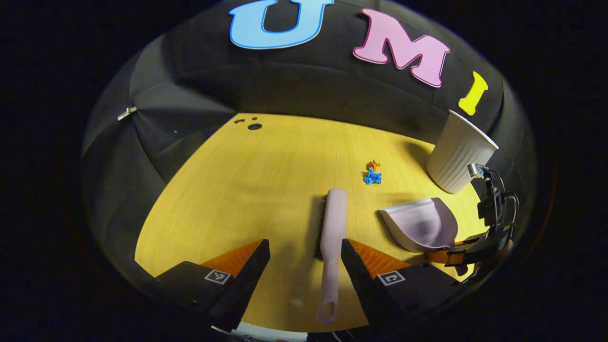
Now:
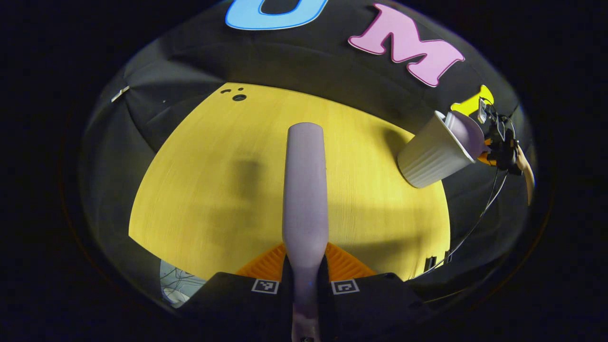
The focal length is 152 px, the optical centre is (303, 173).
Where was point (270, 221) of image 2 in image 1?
hidden
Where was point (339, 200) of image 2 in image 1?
hidden
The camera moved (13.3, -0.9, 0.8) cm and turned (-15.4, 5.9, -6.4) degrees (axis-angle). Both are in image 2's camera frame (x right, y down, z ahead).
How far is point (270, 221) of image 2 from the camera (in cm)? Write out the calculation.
Match in image 1: hidden, so can't triangulate
Depth ~ 29.3 cm
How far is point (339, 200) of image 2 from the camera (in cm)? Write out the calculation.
Match in image 1: hidden, so can't triangulate
Depth ~ 35.5 cm
